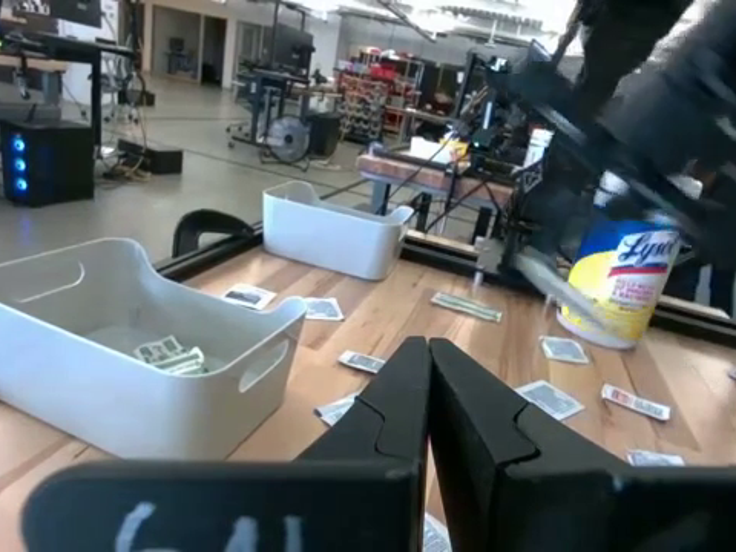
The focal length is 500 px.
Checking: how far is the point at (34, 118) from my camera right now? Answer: 317.2 centimetres
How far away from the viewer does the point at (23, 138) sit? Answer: 296.2 centimetres
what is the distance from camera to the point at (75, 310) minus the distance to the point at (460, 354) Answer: 31.2 centimetres
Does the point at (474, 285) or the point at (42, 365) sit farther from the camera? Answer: the point at (474, 285)
